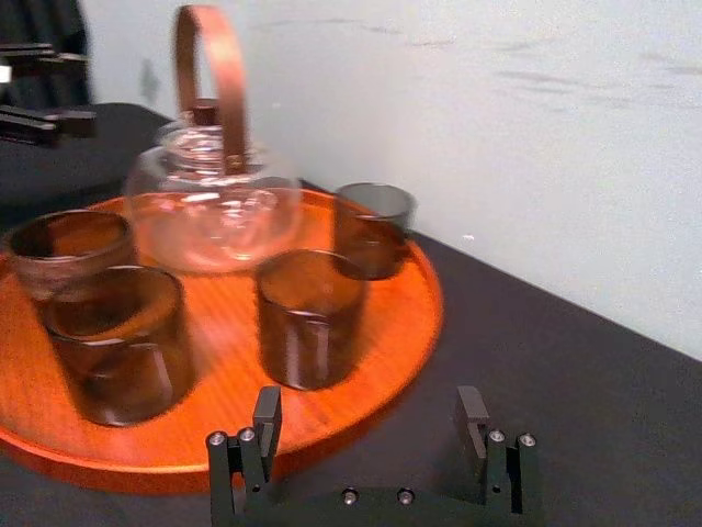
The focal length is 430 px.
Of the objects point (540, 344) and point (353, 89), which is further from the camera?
point (353, 89)

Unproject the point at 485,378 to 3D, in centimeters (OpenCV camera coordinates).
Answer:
(8.5, 7.0, 27.8)

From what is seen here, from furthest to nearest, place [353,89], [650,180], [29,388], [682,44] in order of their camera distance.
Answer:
[353,89] > [650,180] > [682,44] > [29,388]

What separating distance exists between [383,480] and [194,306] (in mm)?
180

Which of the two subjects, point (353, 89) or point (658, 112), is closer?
point (658, 112)

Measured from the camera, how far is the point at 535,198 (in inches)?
14.12

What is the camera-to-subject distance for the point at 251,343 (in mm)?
285

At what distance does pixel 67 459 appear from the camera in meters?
0.19

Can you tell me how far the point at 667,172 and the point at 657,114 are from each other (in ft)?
0.13

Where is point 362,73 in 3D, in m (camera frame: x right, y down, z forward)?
(0.009, -0.199, 0.435)

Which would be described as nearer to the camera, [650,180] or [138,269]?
[138,269]

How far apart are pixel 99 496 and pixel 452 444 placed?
17.5 cm

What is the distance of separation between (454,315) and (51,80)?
36.63 inches

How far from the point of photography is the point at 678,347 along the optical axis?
32.3cm

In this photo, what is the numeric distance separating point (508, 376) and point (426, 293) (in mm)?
91

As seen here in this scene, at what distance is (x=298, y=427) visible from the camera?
232mm

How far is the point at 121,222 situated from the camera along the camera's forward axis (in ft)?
0.96

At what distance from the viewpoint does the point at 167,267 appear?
349 millimetres

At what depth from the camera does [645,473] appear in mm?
227

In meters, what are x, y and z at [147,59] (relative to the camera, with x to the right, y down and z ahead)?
(-0.343, -0.350, 0.712)

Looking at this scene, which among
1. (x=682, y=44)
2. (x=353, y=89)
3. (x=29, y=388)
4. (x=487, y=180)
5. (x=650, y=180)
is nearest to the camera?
(x=29, y=388)

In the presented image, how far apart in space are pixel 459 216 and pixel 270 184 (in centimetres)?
18.6

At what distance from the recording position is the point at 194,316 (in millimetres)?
302
